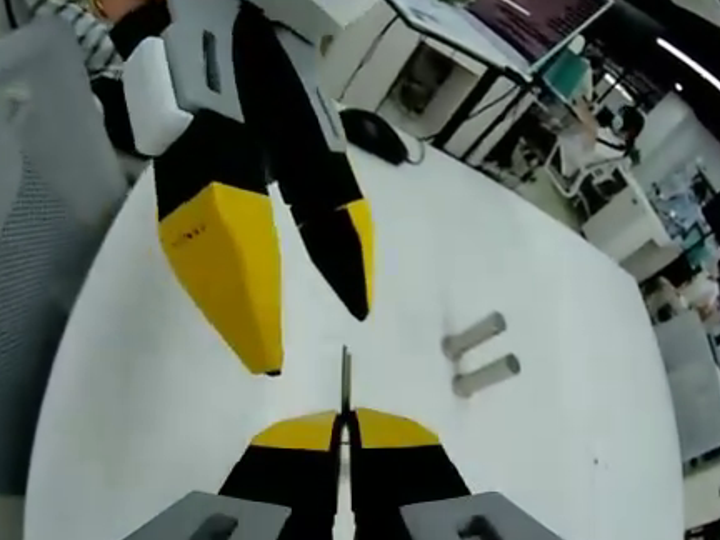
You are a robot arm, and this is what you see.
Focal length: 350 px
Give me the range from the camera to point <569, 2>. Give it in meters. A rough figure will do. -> 0.42
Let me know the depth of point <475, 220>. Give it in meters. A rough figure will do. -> 0.48
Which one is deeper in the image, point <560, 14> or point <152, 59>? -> point <560, 14>
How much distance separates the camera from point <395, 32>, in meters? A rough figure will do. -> 1.34
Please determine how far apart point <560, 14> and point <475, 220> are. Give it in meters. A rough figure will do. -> 0.44
